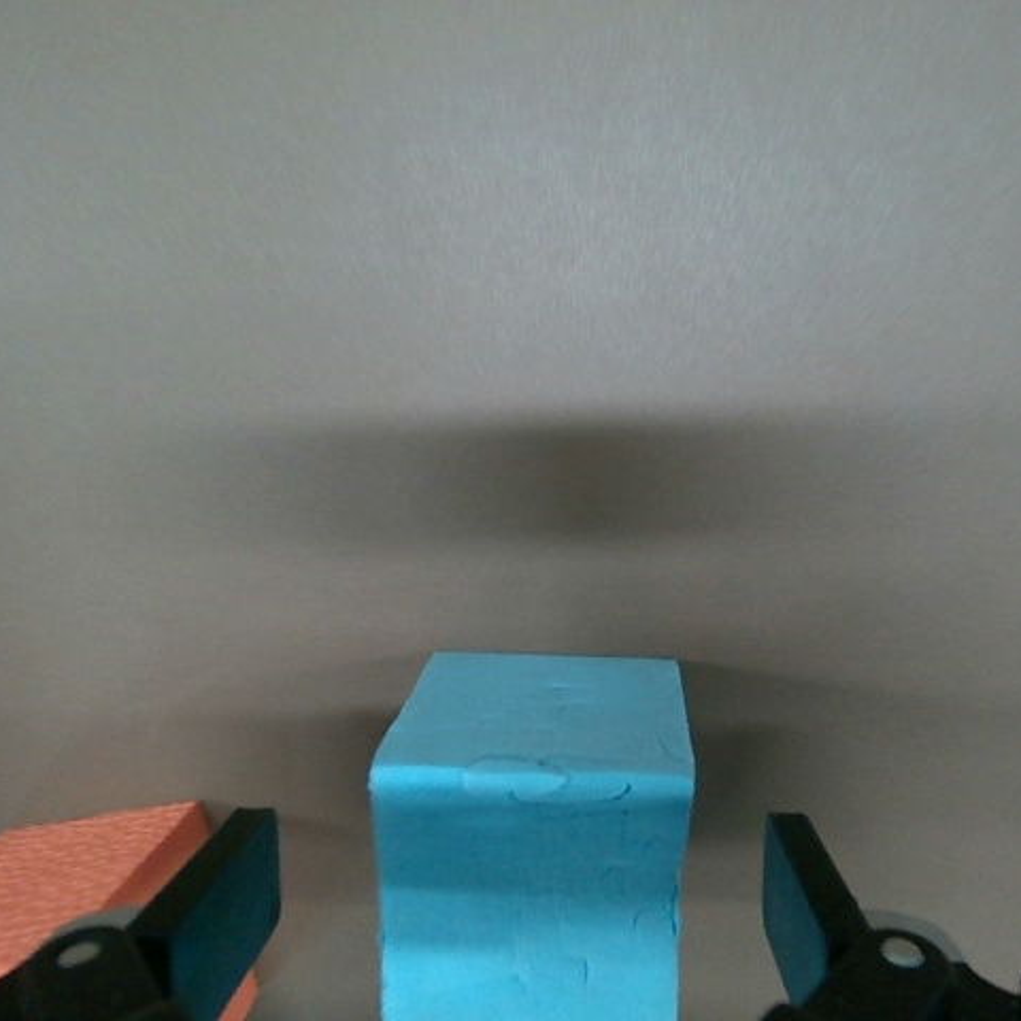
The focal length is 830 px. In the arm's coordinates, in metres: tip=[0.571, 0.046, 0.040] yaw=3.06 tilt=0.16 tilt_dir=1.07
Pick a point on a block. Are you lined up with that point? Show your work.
Block: pixel (530, 775)
Going straight down, the gripper lands at: (525, 831)
Gap right in the picture: about 0.003 m
Gap up in the picture: about 0.017 m
Picture right, in the arm's axes = (cos(yaw), sin(yaw)) = (cos(3.06), sin(3.06)) = (-0.997, 0.082)
Picture up, in the arm's axes = (-sin(yaw), cos(yaw)) = (-0.082, -0.997)
Move = gap right * picture right + gap up * picture up = 0.003 * (-0.997, 0.082) + 0.017 * (-0.082, -0.997) = (-0.004, -0.017) m
New position = tip + move = (0.571, 0.046) + (-0.004, -0.017) = (0.567, 0.029) m
Distance to move = sqrt((-0.004)^2 + (-0.017)^2) = 0.017 m
Lined up (within 0.02 m)? 0.017 < 0.02, so yes
